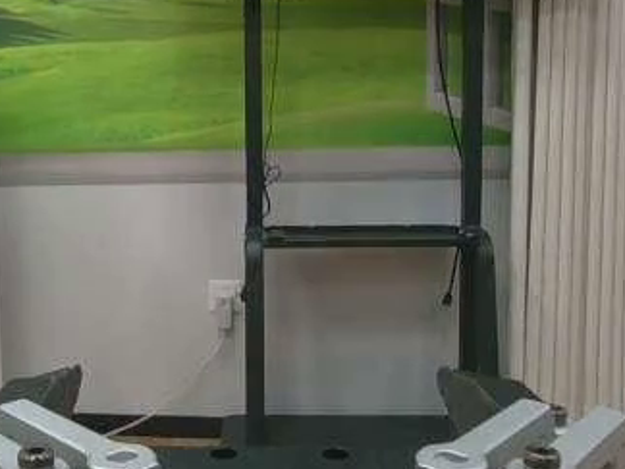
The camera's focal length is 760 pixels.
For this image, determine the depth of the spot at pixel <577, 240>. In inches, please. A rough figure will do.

It's 73 inches away.

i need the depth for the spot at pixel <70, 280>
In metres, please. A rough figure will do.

Somewhere near 1.99 metres.

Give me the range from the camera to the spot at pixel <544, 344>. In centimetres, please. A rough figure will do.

I'd say 187 centimetres.

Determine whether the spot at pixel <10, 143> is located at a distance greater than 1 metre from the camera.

Yes

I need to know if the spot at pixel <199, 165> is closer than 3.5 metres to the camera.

Yes

